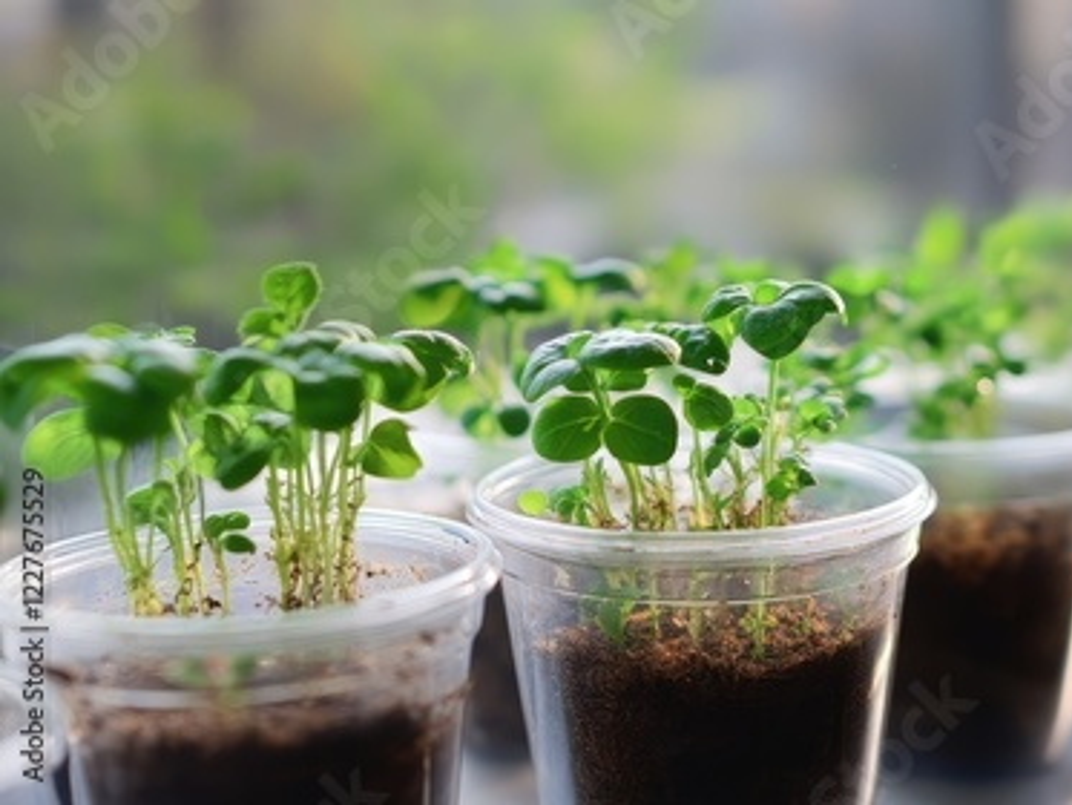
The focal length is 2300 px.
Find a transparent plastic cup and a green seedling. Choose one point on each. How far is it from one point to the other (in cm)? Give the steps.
Transparent plastic cup: pixel (1007, 579), depth ≈ 55.1 cm
Green seedling: pixel (317, 424), depth ≈ 41.1 cm
Difference across the image ≈ 14.6 cm
Depth difference = 55.1 − 41.1 = 14.0 cm
Distance = √(difference across the image² + depth difference²) = √(14.6² + 14.0²) = 20.2 cm
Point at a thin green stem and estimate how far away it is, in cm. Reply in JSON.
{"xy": [768, 447], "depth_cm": 49.2}
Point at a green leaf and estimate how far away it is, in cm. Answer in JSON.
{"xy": [627, 352], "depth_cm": 43.4}
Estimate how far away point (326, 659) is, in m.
0.426
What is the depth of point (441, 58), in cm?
61.1
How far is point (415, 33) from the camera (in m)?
0.602
